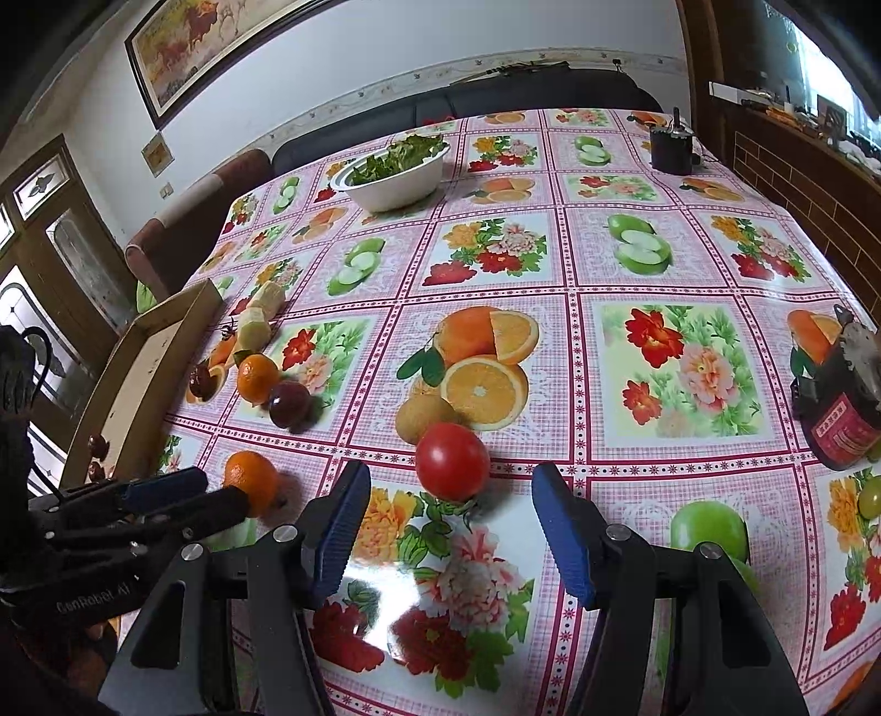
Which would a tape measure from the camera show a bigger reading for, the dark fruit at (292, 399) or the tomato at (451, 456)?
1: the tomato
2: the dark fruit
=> 2
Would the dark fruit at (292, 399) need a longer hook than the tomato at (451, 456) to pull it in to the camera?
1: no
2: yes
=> 2
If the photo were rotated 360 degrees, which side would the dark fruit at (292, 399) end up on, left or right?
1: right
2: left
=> 2
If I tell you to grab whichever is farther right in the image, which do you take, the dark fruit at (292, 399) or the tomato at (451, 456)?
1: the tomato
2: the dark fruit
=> 1
